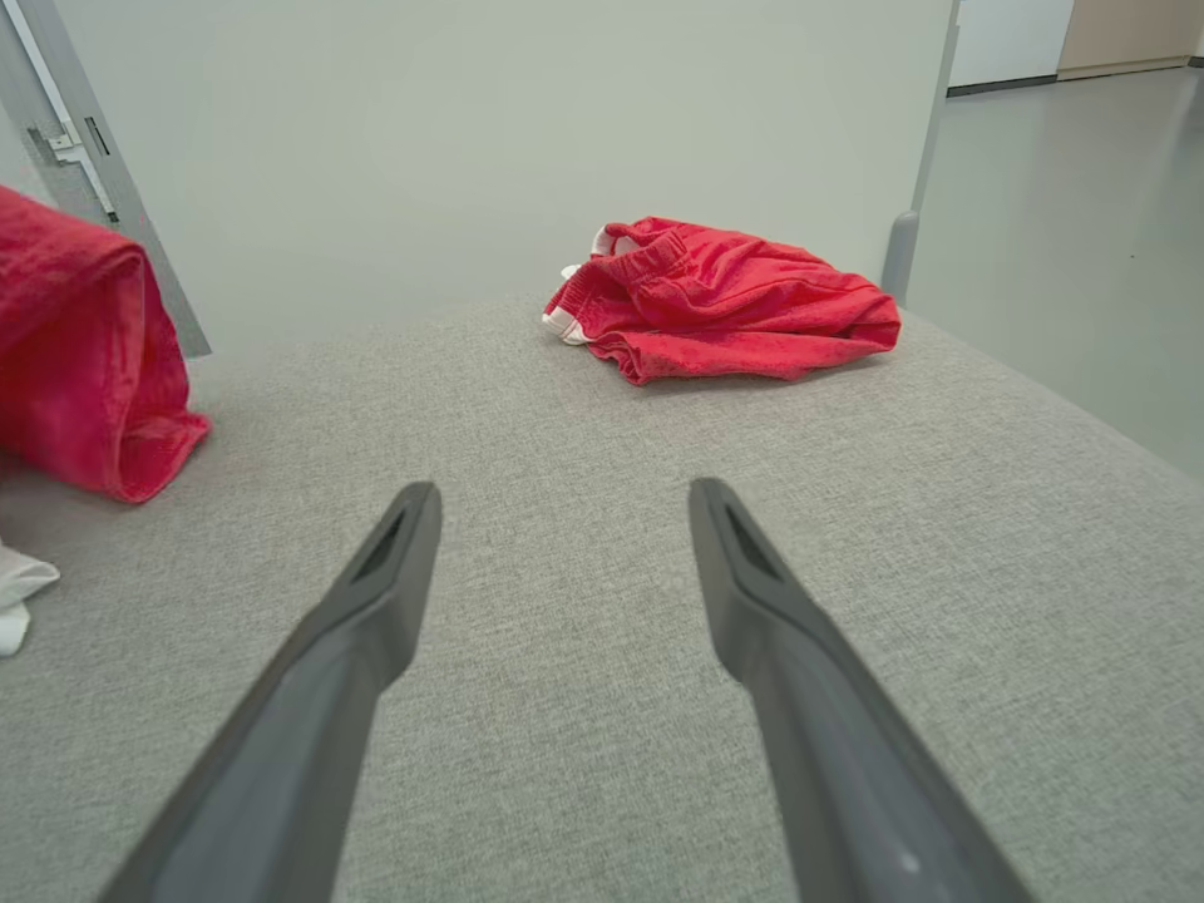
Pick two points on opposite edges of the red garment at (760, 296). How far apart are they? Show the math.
Physical size ≈ 17.8 cm
Opposite edges: (548, 304), (882, 293)
Size in pixels = √((882 - 548)² + (304 - 293)²) = 334 px
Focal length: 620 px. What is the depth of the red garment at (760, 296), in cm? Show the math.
Depth = focal length · physical size / size in pixels = 620 · 17.8 / 334 = 33.0 cm
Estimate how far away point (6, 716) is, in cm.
19.7
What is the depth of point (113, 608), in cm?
22.9
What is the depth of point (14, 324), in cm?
23.7
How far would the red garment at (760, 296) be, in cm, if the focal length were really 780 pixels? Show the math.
Depth = focal length · physical size / size in pixels = 780 · 17.8 / 334 = 41.6 cm
